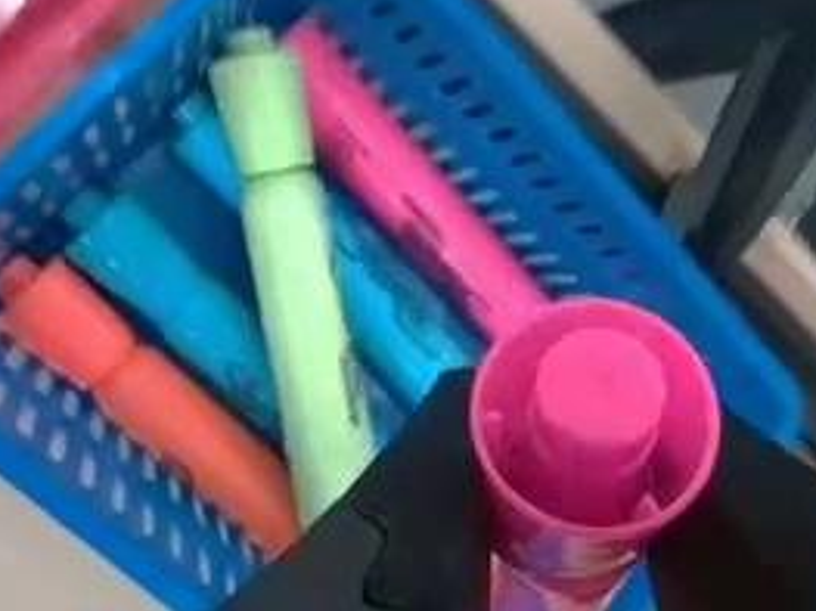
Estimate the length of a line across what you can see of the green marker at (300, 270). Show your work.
Real size ~ 1.5 cm
Opposite edges: (254, 280), (330, 264)
Size in pixels = sqrt((330 - 254)**2 + (280 - 264)**2) = 78 px
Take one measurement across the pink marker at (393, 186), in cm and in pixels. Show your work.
Real size ~ 1.8 cm
Opposite edges: (366, 210), (428, 158)
Size in pixels = sqrt((428 - 366)**2 + (210 - 158)**2) = 81 px
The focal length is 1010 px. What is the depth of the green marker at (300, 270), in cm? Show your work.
Distance = focal length * real size / size in pixels = 1010 * 1.5 / 78 = 19.4 cm
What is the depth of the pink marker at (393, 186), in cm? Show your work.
Distance = focal length * real size / size in pixels = 1010 * 1.8 / 81 = 22.4 cm
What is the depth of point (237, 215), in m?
0.218
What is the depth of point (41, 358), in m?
0.202
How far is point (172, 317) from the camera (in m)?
0.207
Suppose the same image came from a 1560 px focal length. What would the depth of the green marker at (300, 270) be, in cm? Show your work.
Distance = focal length * real size / size in pixels = 1560 * 1.5 / 78 = 30.0 cm
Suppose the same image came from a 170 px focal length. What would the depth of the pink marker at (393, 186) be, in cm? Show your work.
Distance = focal length * real size / size in pixels = 170 * 1.8 / 81 = 3.8 cm
